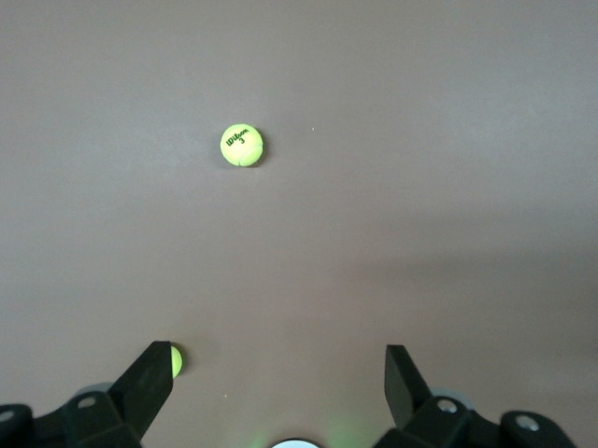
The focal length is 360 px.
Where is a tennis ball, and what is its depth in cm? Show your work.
Pixel: (241, 144)
Endpoints: (220, 145), (263, 145)
Size in pixels = 263 - 220 = 43 px
True size ≈ 6.7 cm
Distance from the camera = focal length * true size / size in pixels = 360 * 6.7 / 43 = 56.1 cm
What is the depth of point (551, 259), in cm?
65.3
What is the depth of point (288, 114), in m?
0.62
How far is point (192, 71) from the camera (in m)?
0.62
